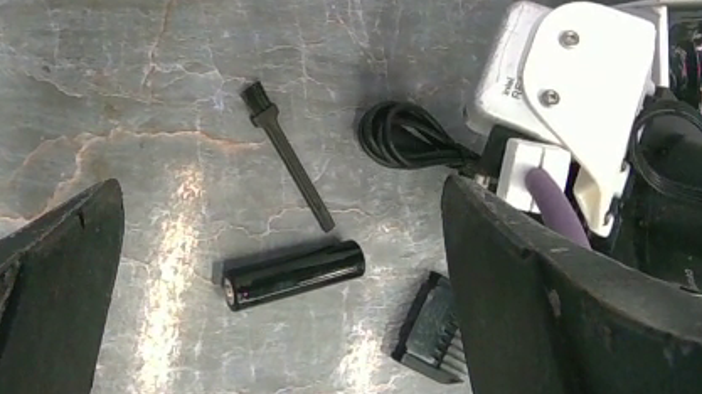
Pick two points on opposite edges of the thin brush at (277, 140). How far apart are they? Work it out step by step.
Physical span ≈ 7.8 cm
Opposite edges: (249, 85), (322, 229)
Span in the image = √((322 - 249)² + (229 - 85)²) = 161 px
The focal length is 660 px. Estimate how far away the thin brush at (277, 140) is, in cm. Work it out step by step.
Distance from the camera = focal length · physical span / span in the image = 660 · 7.8 / 161 = 32.0 cm
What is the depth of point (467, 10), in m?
0.35
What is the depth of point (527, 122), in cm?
20.1
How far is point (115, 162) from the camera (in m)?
0.27
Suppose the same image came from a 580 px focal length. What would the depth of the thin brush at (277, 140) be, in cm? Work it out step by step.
Distance from the camera = focal length · physical span / span in the image = 580 · 7.8 / 161 = 28.1 cm
